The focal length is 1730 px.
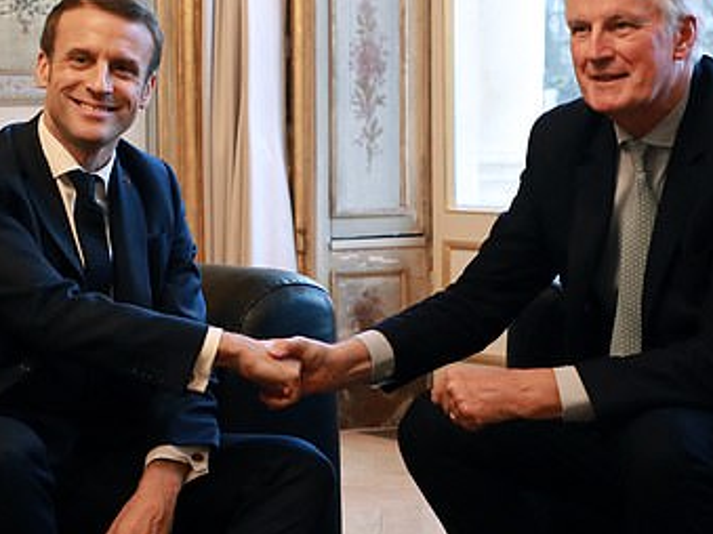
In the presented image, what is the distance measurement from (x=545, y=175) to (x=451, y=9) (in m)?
2.80

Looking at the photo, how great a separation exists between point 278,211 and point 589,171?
2.80 metres

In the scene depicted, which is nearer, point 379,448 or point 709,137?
point 709,137

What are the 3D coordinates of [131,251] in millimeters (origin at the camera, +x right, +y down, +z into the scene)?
(-333, -23, 2556)

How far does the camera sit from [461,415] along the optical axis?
2501 millimetres

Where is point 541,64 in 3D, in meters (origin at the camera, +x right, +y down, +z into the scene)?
(0.55, -0.61, 5.18)

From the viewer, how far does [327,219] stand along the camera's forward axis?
5420 mm

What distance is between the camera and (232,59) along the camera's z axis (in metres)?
5.41

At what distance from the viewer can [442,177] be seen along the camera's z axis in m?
5.51

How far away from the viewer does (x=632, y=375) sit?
240 centimetres

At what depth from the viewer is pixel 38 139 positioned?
2.55m

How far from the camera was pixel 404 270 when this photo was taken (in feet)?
18.2

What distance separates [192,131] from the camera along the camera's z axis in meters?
5.52

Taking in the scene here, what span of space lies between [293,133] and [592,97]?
297 centimetres

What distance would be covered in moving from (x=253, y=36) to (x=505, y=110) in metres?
0.81

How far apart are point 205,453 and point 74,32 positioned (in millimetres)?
645

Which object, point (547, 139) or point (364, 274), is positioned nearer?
point (547, 139)

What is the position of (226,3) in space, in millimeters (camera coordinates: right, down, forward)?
(-409, -828, 5413)

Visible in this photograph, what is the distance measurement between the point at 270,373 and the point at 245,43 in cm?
298

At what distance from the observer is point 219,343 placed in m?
2.45

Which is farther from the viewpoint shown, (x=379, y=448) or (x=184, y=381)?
(x=379, y=448)
